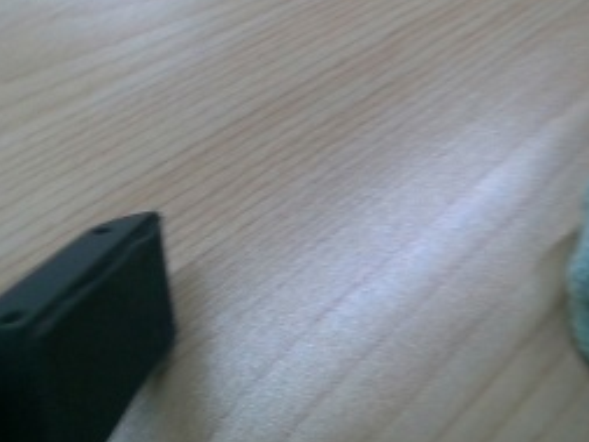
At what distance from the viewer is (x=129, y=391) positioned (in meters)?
0.079

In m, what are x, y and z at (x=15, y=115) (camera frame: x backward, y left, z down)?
(-0.128, 0.064, -0.024)

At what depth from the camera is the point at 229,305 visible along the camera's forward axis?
0.102 meters

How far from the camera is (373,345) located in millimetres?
96

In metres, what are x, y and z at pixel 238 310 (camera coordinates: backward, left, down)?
(-0.102, 0.011, 0.018)

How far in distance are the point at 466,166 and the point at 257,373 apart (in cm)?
6.4

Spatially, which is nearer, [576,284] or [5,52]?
[576,284]

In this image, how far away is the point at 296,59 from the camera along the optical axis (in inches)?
5.09

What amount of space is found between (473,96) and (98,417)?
10.3cm

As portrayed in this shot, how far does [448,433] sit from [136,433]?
0.185 ft

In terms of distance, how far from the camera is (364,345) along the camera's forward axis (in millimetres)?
96

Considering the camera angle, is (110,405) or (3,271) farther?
(3,271)

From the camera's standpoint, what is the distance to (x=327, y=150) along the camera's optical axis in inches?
4.59

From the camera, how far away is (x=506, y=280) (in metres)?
0.099

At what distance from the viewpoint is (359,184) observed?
0.367 ft

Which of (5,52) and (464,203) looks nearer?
(464,203)

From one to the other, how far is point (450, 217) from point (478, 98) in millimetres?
34

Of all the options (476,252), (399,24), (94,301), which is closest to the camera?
(94,301)

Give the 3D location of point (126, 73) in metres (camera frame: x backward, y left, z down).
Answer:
(-0.131, 0.040, -0.036)

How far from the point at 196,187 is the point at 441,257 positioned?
5.5 centimetres

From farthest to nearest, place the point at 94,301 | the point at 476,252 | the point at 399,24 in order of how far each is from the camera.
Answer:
the point at 399,24
the point at 476,252
the point at 94,301

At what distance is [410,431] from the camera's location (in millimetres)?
88

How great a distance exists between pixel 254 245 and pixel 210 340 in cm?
2.1
